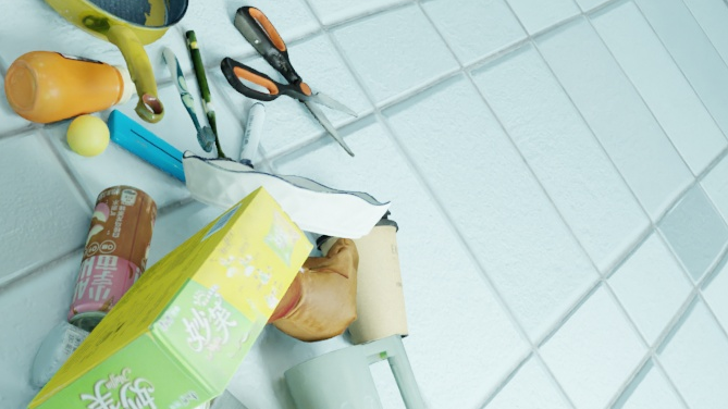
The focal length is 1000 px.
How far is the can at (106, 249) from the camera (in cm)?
89.9
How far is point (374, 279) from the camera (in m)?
1.04
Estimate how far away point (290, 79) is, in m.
1.18
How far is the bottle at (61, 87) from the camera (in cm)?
96.8
